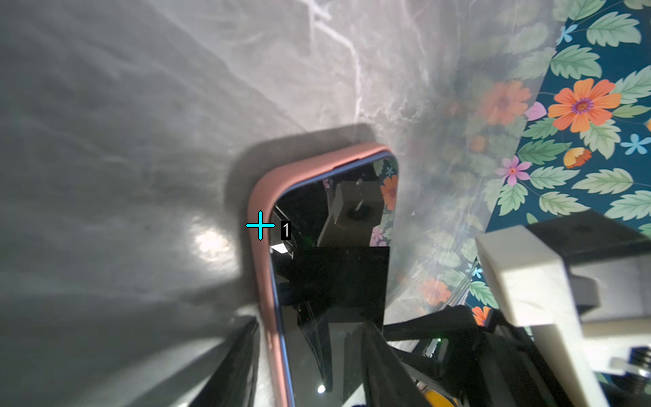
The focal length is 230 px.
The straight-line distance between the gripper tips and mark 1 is 53 mm.
